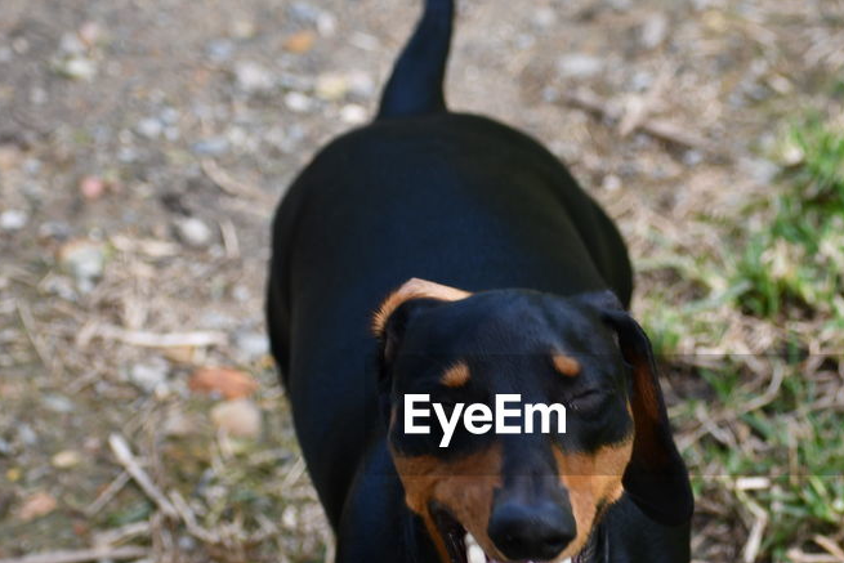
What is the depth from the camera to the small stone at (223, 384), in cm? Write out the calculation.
Edges: (188, 378), (257, 387)
Actual span across the view ≈ 17.2 cm
Apparent span = √((257 − 188)² + (387 − 378)²) = 70 px
Focal length ≈ 1510 px
Distance from the camera = focal length × actual span / apparent span = 1510 × 17.2 / 70 = 371.0 cm
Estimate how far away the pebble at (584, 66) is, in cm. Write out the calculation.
Edges: (557, 65), (605, 65)
Actual span across the view ≈ 14.7 cm
Apparent span = 605 − 557 = 48 px
Distance from the camera = focal length × actual span / apparent span = 1510 × 14.7 / 48 = 462.4 cm
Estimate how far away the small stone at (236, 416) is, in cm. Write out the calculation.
Edges: (211, 419), (262, 419)
Actual span across the view ≈ 12.2 cm
Apparent span = 262 − 211 = 51 px
Distance from the camera = focal length × actual span / apparent span = 1510 × 12.2 / 51 = 361.2 cm
